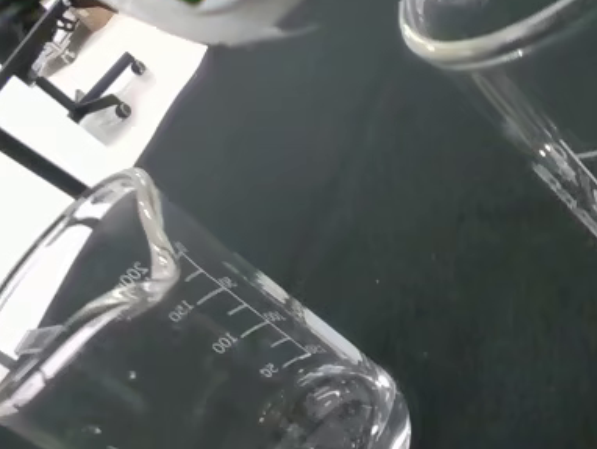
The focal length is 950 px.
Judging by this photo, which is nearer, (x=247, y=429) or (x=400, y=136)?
(x=247, y=429)

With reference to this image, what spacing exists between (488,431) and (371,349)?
0.213 feet

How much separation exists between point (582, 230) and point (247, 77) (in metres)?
0.336

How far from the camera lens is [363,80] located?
0.441 m

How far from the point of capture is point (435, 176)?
1.109 ft

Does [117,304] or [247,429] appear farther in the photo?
[247,429]

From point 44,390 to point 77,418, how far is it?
0.011 metres

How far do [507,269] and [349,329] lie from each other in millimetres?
63

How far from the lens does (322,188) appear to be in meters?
0.397

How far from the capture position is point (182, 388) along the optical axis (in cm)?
22.6

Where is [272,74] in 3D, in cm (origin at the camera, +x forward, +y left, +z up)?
(53.8, 1.5, 8.5)

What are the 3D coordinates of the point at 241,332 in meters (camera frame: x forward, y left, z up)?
(0.232, 0.014, -0.026)

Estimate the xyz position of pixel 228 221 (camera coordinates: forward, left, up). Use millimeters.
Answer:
(445, 32, 1)

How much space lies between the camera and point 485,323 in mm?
266

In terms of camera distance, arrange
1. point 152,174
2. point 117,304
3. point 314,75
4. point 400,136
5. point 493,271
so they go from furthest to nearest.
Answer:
1. point 152,174
2. point 314,75
3. point 400,136
4. point 493,271
5. point 117,304

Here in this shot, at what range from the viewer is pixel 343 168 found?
396 mm

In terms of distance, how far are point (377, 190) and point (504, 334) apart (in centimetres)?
11.6

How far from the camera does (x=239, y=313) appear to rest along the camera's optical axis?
23.1cm

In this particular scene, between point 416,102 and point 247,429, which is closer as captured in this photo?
point 247,429

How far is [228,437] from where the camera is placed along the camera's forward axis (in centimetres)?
23.6

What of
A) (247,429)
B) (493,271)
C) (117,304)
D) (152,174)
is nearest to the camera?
(117,304)

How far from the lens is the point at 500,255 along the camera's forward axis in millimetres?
281

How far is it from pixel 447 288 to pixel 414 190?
0.202 ft
